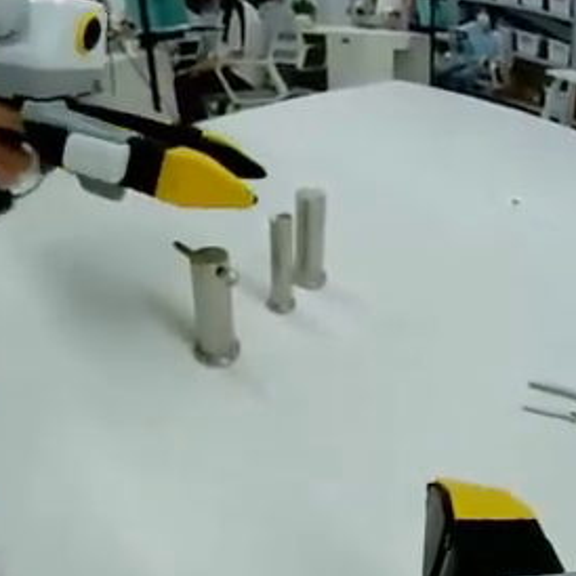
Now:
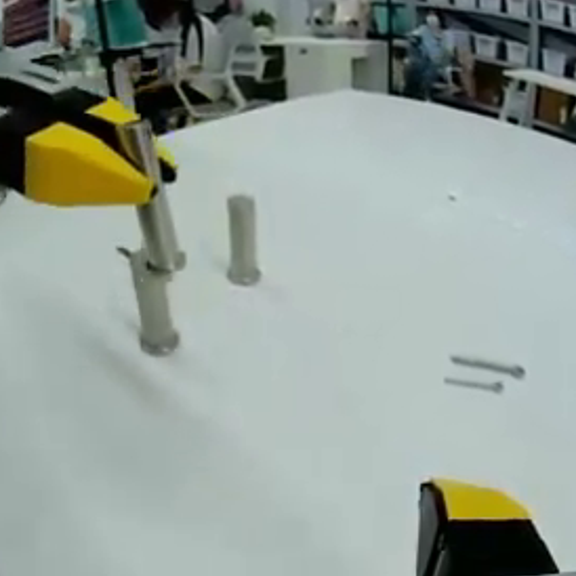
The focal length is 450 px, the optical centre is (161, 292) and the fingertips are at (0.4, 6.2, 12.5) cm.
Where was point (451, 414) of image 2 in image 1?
[526, 443]
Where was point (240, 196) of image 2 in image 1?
[312, 192]
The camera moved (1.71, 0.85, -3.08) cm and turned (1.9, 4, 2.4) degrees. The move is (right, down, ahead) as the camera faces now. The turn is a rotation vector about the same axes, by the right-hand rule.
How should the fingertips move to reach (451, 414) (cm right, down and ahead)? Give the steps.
In image 1: (526, 443)
Lens distortion: too large to triangulate
Depth by eye ≈ 20.1 cm
Right of the camera ≈ 15.7 cm
Down from the camera ≈ 6.6 cm
Offset = (right, down, depth) − fingertips = (15.7, 6.6, 20.1) − (0.4, 6.2, 12.5) = (15.3, 0.4, 7.6) cm
Between the fingers? no
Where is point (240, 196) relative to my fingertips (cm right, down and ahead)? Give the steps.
In image 1: (312, 192)
Lens distortion: too large to triangulate
Depth by eye ≈ 30.8 cm
Right of the camera ≈ 5.6 cm
Down from the camera ≈ -6.8 cm
Offset = (right, down, depth) − fingertips = (5.6, -6.8, 30.8) − (0.4, 6.2, 12.5) = (5.2, -13.0, 18.3) cm
Between the fingers? no
